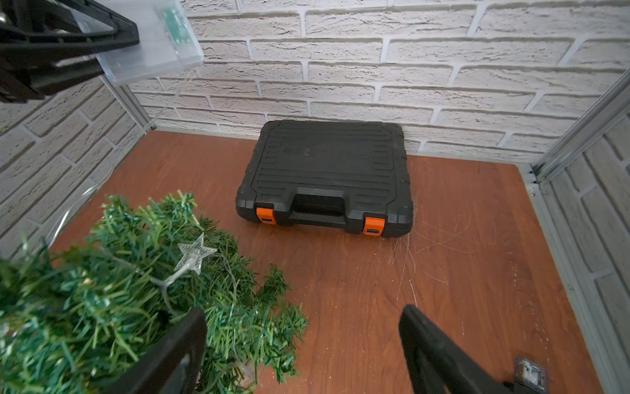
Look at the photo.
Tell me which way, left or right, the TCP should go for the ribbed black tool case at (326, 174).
Right.
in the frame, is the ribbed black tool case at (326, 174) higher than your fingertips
Yes.
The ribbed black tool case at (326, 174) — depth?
Roughly 18.7 in.
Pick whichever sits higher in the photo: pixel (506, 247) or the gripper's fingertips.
Pixel (506, 247).
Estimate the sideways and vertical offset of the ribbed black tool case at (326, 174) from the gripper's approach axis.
1.8 in right; 3.6 in down.
